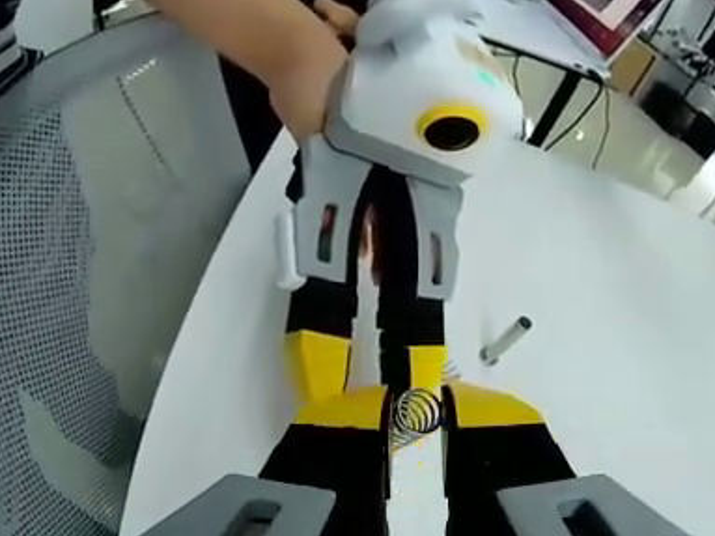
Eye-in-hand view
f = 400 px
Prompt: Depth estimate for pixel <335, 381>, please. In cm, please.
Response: 15.2 centimeters

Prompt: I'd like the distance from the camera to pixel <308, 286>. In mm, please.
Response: 158 millimeters

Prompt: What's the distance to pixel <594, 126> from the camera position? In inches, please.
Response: 113.1 inches

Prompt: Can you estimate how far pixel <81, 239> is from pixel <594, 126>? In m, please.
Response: 3.695 meters

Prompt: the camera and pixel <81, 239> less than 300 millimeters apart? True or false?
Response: true

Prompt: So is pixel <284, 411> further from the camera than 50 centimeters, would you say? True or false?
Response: false

